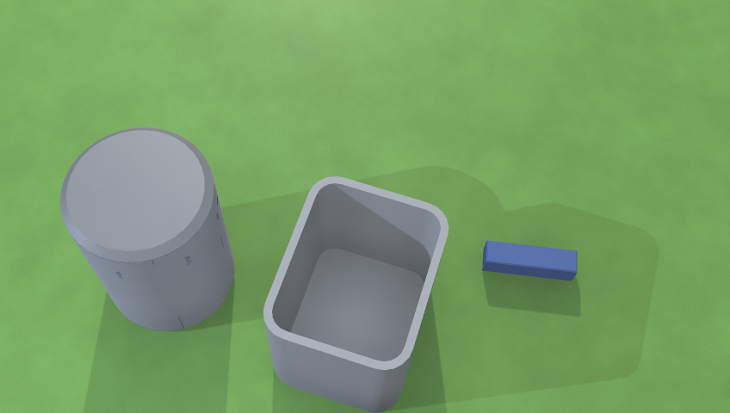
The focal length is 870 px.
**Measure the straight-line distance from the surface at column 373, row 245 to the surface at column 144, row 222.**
roughly 15 cm

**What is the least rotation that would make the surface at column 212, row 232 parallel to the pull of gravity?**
roughly 0 degrees

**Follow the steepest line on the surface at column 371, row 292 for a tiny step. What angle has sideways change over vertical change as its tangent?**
roughly 90 degrees

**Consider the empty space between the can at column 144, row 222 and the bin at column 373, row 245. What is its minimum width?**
roughly 4 cm

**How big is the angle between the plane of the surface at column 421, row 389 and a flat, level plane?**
roughly 0 degrees

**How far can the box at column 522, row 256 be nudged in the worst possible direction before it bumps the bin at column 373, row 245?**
roughly 3 cm

